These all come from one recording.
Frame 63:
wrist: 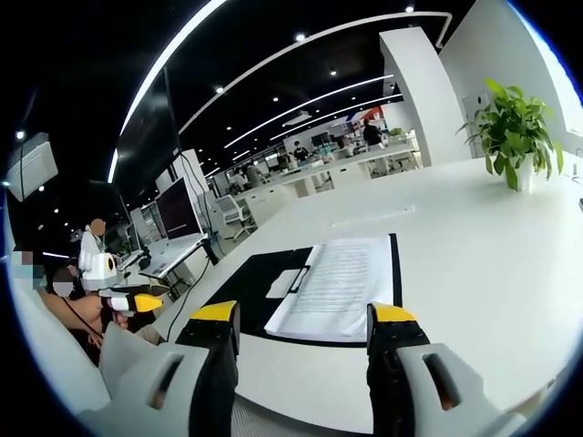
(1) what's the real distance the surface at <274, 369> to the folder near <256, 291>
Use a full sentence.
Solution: The vector from the surface at <274, 369> to the folder near <256, 291> has a length of 0.241 m.
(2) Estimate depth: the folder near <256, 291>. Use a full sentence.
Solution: Along the camera's viewing axis, the folder near <256, 291> is 0.450 m out.
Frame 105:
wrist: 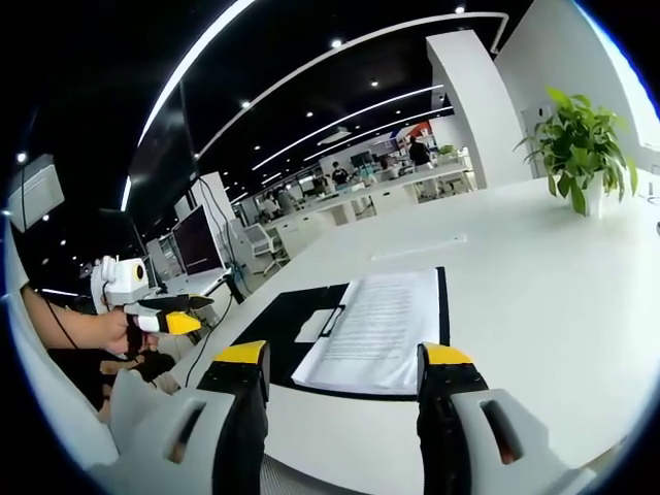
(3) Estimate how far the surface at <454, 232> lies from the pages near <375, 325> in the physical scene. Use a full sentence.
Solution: The surface at <454, 232> lies at a distance from the pages near <375, 325> of about 0.421 m.
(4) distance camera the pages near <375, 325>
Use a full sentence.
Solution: In this image, the depth of the pages near <375, 325> is roughly 0.349 m.
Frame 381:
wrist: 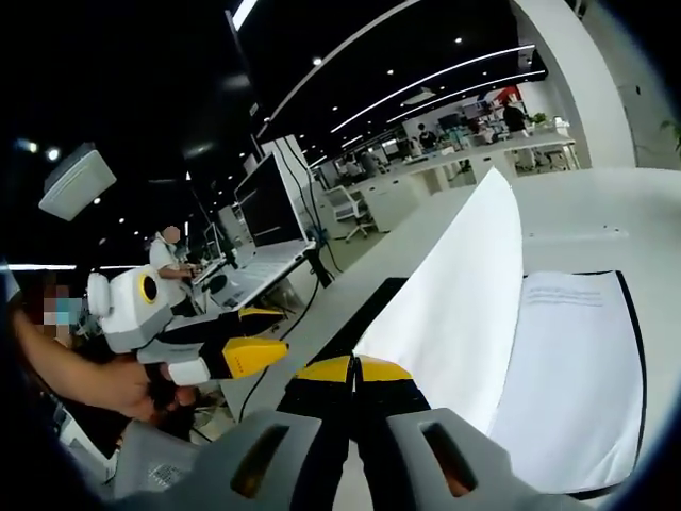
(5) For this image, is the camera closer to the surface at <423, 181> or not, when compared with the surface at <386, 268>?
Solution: No.
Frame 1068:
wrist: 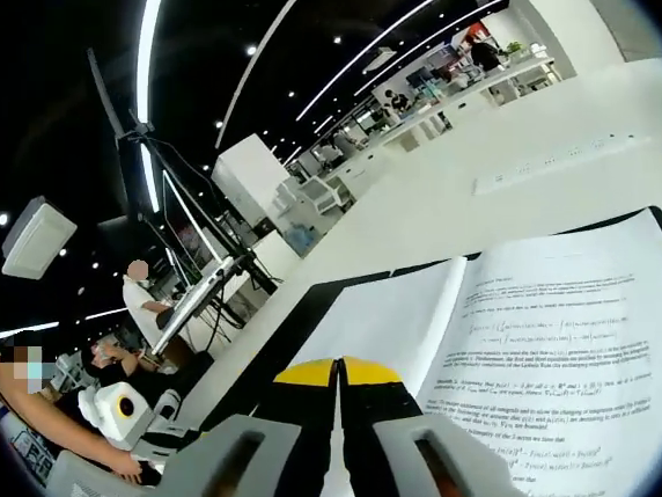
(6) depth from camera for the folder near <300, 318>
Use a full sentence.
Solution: The folder near <300, 318> is at a depth of 0.359 m.
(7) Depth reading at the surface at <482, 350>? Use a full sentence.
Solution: The surface at <482, 350> lies at roughly 0.112 m from the camera.
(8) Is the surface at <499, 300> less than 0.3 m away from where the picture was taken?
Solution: Yes.
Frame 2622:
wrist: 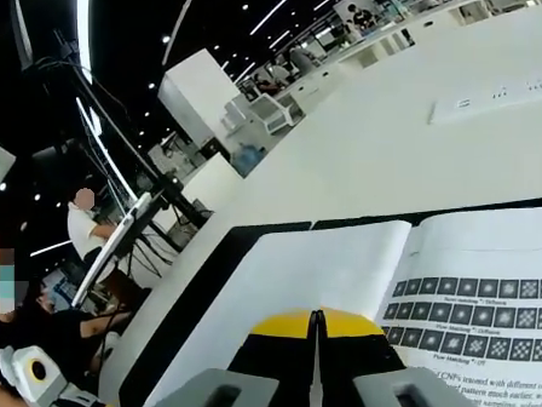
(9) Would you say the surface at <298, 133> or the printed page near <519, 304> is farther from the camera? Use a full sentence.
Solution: Comparing the surface at <298, 133> with the printed page near <519, 304>, the object at greater depth is the surface at <298, 133>.
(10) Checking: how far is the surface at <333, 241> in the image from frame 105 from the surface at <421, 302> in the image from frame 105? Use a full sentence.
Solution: The Euclidean distance from the surface at <333, 241> in the image from frame 105 to the surface at <421, 302> in the image from frame 105 measures 0.713 m.
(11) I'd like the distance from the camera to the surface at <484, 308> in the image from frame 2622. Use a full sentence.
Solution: Along the camera's viewing axis, the surface at <484, 308> in the image from frame 2622 is 0.063 m out.
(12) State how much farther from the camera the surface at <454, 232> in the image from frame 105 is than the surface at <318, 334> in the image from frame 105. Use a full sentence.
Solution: The camera's distance to the surface at <454, 232> in the image from frame 105 is greater than its distance to the surface at <318, 334> in the image from frame 105 by 0.191 m.
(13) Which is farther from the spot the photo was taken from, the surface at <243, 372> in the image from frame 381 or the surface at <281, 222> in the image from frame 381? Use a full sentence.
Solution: In terms of distance to the camera, between the surface at <243, 372> in the image from frame 381 and the surface at <281, 222> in the image from frame 381 the larger belongs to the surface at <281, 222> in the image from frame 381.
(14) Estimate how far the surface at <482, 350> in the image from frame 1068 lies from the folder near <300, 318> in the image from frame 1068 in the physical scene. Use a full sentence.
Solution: In the real scene, the folder near <300, 318> in the image from frame 1068 and the surface at <482, 350> in the image from frame 1068 are separated by 0.284 m, point to point.
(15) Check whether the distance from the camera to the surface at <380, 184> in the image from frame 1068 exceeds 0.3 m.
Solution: Yes.
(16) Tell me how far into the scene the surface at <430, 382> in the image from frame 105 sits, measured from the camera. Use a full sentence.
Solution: The camera sees the surface at <430, 382> in the image from frame 105 at a depth of 0.070 m.
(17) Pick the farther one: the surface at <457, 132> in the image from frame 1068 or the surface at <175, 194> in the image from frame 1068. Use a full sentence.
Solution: Between the surface at <457, 132> in the image from frame 1068 and the surface at <175, 194> in the image from frame 1068, the object deeper in the scene is the surface at <457, 132> in the image from frame 1068.
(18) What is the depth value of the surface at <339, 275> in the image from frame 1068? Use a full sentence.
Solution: The surface at <339, 275> in the image from frame 1068 is at a depth of 0.393 m.
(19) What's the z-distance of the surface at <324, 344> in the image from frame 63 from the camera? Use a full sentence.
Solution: As far as I can tell, the surface at <324, 344> in the image from frame 63 is 0.245 m from the camera.
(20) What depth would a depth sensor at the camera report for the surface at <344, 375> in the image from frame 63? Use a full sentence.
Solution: The depth of the surface at <344, 375> in the image from frame 63 is 0.183 m.
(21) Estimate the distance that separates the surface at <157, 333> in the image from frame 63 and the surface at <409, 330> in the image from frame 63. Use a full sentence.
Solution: Between the surface at <157, 333> in the image from frame 63 and the surface at <409, 330> in the image from frame 63, the distance is 0.617 m.
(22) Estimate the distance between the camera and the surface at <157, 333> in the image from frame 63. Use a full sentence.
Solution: Seen from the camera, the surface at <157, 333> in the image from frame 63 lies at a depth of 0.375 m.
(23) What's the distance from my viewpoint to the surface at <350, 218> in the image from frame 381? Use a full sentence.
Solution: The surface at <350, 218> in the image from frame 381 lies at roughly 3.401 m from the camera.
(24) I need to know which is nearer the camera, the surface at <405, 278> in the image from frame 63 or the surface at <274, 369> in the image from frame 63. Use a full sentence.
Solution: Measured from the camera, the closer of the surface at <405, 278> in the image from frame 63 and the surface at <274, 369> in the image from frame 63 is the surface at <274, 369> in the image from frame 63.
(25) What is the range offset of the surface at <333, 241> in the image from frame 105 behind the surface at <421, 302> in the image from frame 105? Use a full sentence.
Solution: The surface at <333, 241> in the image from frame 105 is farther from the camera than the surface at <421, 302> in the image from frame 105 by 0.678 m.
